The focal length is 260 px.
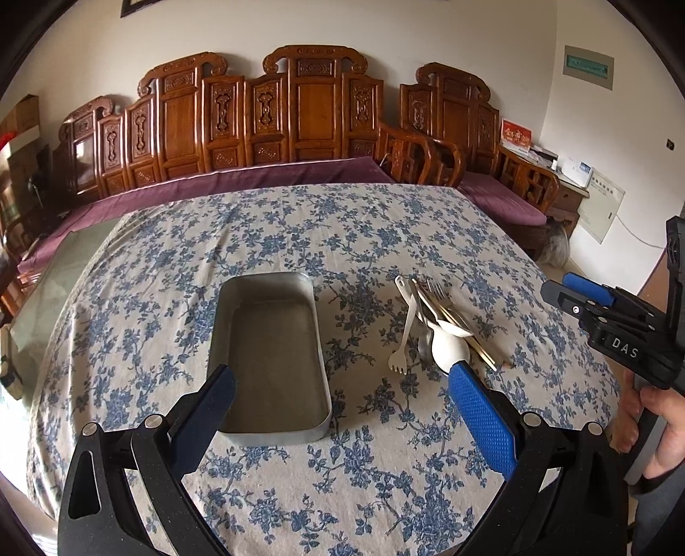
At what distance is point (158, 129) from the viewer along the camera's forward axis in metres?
0.91

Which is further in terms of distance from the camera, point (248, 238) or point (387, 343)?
point (248, 238)

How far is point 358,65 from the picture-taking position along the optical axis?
3.134ft

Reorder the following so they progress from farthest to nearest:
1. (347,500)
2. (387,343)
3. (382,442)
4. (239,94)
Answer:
(239,94), (387,343), (382,442), (347,500)

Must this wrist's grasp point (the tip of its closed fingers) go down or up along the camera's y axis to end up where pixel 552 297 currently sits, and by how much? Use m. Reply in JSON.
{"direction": "up", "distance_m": 0.030}

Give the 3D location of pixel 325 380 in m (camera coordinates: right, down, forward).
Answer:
(-0.016, 0.084, 0.240)

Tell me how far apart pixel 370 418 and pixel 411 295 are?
0.639ft

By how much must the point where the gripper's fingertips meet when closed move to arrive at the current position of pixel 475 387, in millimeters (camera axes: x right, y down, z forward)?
(53, 3, -41)

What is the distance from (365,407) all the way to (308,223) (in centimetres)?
39.3

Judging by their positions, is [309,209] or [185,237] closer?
[185,237]

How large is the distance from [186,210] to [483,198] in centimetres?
110.6

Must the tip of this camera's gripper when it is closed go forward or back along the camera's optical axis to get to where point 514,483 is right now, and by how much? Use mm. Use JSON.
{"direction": "back", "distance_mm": 89}

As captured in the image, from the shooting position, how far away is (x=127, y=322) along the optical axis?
0.32 metres

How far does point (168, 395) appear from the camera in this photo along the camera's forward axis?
0.833 feet

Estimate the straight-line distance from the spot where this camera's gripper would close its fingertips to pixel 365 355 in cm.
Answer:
20.1

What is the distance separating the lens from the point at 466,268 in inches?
18.33

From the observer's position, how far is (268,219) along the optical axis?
54.4 centimetres

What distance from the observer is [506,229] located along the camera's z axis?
95.8cm

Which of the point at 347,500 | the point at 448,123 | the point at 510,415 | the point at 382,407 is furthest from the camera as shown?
the point at 448,123

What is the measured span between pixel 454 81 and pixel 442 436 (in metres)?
1.67

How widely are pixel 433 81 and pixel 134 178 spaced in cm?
173.5

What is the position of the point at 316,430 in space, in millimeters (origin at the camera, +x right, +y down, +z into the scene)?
(-23, 123, 209)

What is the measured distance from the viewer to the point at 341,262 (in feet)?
1.48

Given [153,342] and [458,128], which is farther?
[458,128]

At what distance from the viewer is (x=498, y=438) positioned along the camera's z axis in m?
0.07

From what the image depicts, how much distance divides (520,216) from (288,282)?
43.34 inches

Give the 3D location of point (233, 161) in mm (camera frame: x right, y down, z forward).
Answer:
(-541, -649, 1123)
